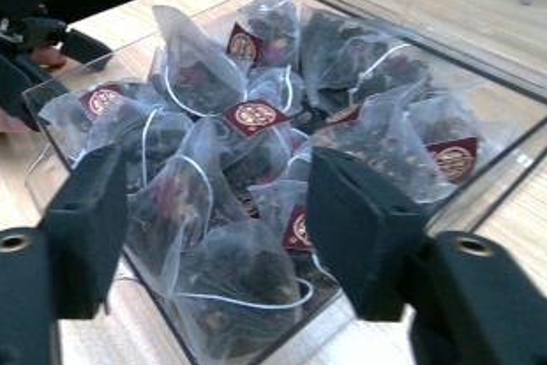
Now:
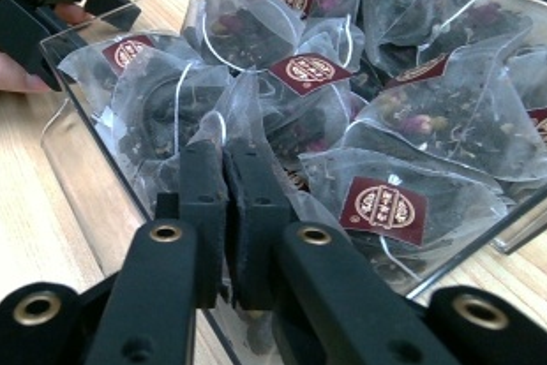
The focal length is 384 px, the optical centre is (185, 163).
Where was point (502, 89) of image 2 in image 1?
[404, 129]
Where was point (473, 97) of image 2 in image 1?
[383, 136]
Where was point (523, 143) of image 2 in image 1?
[425, 172]
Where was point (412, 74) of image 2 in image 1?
[337, 117]
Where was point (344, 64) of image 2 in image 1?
[286, 108]
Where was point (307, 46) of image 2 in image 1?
[255, 93]
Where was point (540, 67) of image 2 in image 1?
[434, 111]
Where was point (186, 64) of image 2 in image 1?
[151, 110]
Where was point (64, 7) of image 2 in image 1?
[41, 51]
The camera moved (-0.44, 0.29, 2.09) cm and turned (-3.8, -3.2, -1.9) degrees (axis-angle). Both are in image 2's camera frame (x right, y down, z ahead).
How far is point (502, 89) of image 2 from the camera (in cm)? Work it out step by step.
Same point in image 1: (404, 129)
Lens distortion: small
Without the rotation = (404, 129) rotated by (3.8, 3.2, 1.9) degrees = (437, 109)
Disparity in x = 437 - 502 = -65 px
Pixels from centre = 437 - 185 = 252 px
Depth = (focal length × move right - pixels from centre × move ahead) / disparity = (384 × (-0.44) - 252 × 2.09) / (-65) = (-168.96 - 526.68) / (-65) = -695.64 / (-65) = 10.7 cm
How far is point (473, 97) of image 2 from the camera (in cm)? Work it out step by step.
Same point in image 1: (383, 136)
Lens distortion: small
Without the rotation = (383, 136) rotated by (3.8, 3.2, 1.9) degrees = (414, 116)
Disparity in x = 414 - 473 = -59 px
Pixels from centre = 414 - 185 = 229 px
Depth = (focal length × move right - pixels from centre × move ahead) / disparity = (384 × (-0.44) - 229 × 2.09) / (-59) = (-168.96 - 478.61) / (-59) = -647.57 / (-59) = 11.0 cm
